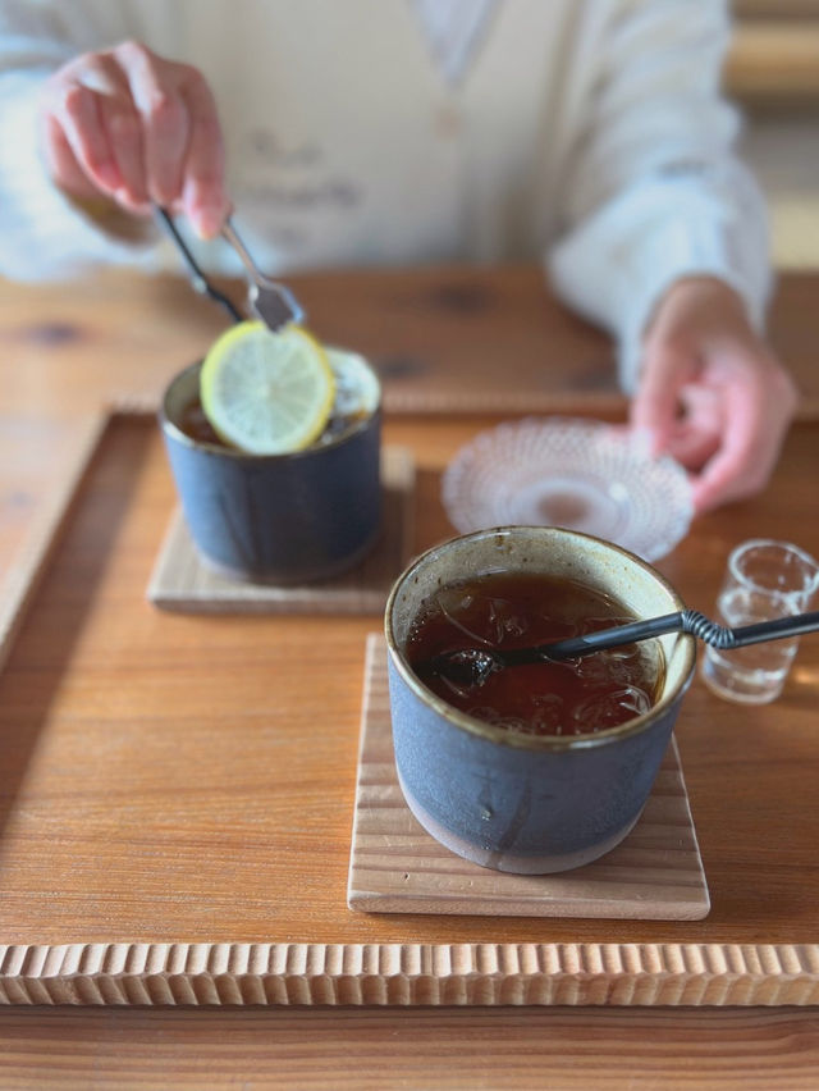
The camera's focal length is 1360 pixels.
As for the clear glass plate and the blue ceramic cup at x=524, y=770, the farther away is the clear glass plate.
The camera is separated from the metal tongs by 0.497 m.
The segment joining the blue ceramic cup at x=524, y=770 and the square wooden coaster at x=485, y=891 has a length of 0.054 m.
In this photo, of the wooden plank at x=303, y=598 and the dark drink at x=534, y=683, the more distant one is the wooden plank.
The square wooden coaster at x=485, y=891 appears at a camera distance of 0.403 m.
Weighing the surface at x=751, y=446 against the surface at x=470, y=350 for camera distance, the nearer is the surface at x=751, y=446.
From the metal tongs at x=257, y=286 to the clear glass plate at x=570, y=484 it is 0.153 m.
